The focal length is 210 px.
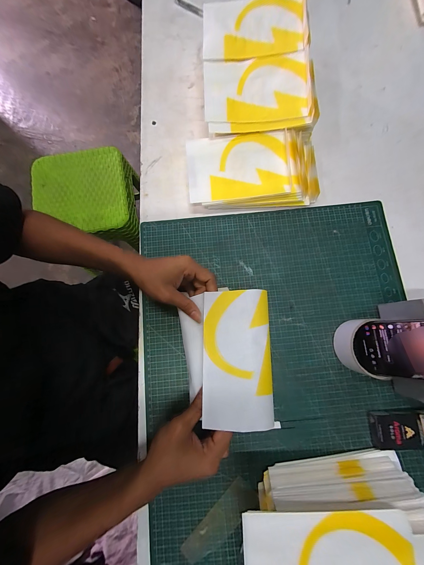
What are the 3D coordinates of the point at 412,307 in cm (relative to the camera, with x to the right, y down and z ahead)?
(27.9, 3.5, 29.7)

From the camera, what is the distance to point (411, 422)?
0.315 m

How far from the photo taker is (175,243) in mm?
388

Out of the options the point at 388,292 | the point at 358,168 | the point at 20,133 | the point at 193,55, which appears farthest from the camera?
the point at 20,133

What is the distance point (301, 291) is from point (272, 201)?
0.168m

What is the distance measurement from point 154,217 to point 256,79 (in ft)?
0.979

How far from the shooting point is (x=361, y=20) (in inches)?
19.29

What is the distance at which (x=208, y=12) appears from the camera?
38.9 centimetres

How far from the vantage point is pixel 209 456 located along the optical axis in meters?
0.249

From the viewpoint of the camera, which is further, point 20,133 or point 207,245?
point 20,133

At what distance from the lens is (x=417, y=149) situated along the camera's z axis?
1.409ft

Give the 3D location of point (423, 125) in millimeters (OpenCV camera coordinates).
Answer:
(435, -324, 439)

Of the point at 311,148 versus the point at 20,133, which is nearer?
the point at 311,148

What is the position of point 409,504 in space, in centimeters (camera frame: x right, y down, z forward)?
(23.3, 26.1, 25.2)

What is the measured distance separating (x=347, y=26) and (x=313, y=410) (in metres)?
0.816

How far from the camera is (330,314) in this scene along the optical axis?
0.362 metres

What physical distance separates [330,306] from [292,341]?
90 millimetres

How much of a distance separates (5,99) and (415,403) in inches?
92.03

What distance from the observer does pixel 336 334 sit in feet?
1.166

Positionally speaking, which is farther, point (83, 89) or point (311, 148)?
point (83, 89)

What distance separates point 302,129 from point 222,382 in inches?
17.06

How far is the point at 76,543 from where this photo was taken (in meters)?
0.253

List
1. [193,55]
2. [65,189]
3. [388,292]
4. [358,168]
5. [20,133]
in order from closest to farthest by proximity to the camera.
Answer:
[388,292]
[358,168]
[193,55]
[65,189]
[20,133]
